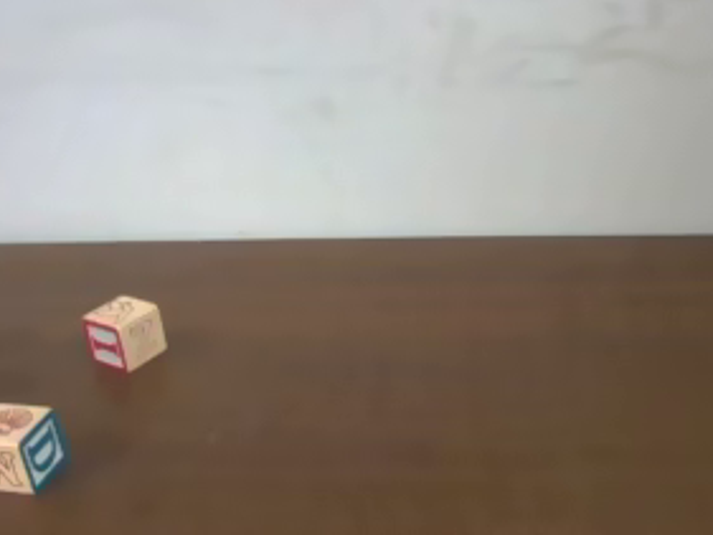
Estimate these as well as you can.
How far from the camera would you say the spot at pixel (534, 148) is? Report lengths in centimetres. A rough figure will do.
60 centimetres.
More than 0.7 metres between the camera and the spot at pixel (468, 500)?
No.
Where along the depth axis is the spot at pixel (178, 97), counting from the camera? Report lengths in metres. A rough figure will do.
0.62 metres.
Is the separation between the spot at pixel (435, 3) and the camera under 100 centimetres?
Yes.
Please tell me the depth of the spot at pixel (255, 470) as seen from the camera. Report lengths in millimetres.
393 millimetres.
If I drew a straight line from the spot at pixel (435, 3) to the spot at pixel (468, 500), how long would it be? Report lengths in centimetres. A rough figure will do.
35 centimetres.
